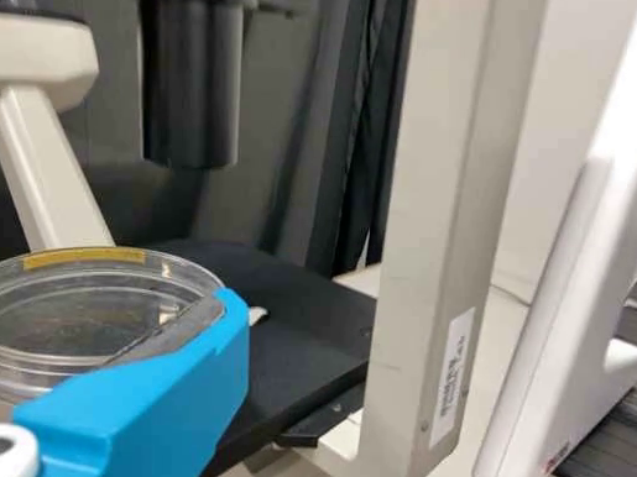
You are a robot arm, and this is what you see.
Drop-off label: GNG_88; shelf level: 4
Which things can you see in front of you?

I can see a clear round dish, a blue gripper part, a black platform, a dark cylinder, pale upright posts and a white label.

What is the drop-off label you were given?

GNG_88

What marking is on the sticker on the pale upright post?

It has dark printed marks on a white background, too blurry to read.

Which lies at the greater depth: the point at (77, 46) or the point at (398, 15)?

point at (398, 15)

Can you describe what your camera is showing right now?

A blue gripper is holding a clear round dish beside a black platform and pale upright frames of what looks like lab equipment.

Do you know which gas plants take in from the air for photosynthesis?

Carbon dioxide

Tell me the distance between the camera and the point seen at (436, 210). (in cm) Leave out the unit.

15.8

